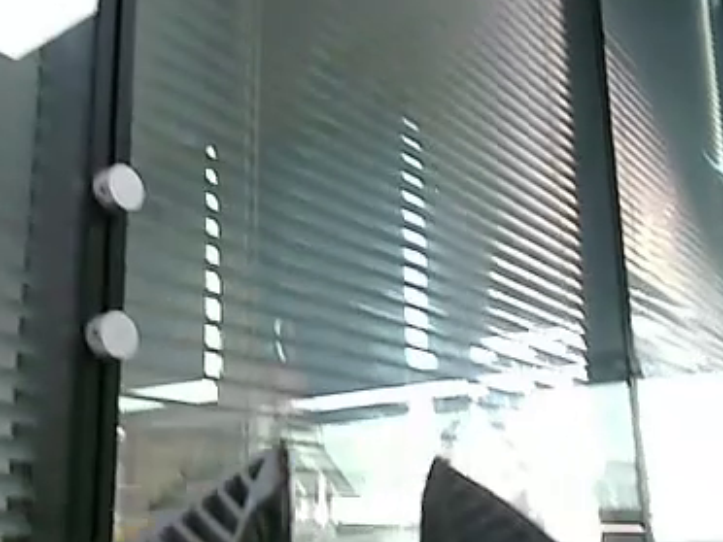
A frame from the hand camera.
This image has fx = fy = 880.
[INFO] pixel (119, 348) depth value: 577 mm.
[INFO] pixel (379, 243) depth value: 847 mm.
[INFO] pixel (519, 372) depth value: 1009 mm.
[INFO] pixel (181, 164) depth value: 664 mm.
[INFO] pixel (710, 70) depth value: 1812 mm.
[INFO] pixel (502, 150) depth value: 1079 mm.
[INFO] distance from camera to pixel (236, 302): 681 mm.
